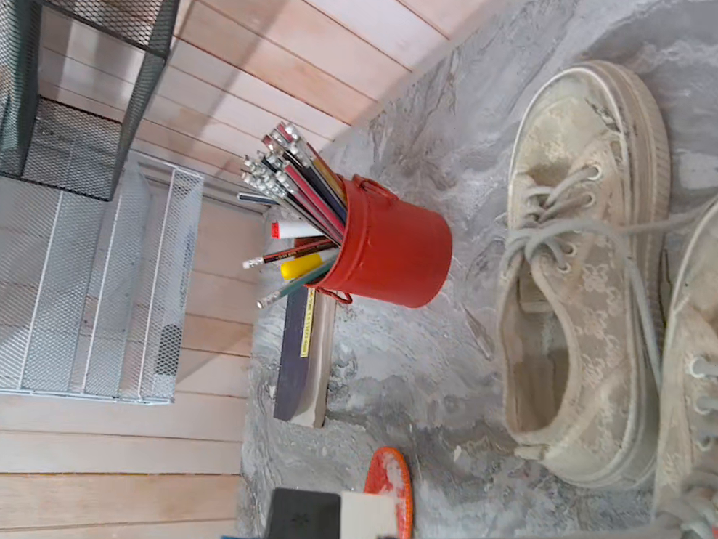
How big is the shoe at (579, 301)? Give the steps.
Real size: about 23.7 cm
Opposite edges: (570, 482), (593, 62)
Apparent size = sqrt((593 - 570)^2 + (482 - 62)^2) = 421 px
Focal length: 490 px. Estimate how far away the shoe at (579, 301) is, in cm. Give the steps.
Distance = focal length * real size / apparent size = 490 * 23.7 / 421 = 27.6 cm
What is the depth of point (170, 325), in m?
0.707
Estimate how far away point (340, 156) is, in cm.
68.4
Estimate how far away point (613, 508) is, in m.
0.299
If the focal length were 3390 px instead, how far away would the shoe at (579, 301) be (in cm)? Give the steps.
Distance = focal length * real size / apparent size = 3390 * 23.7 / 421 = 190.8 cm
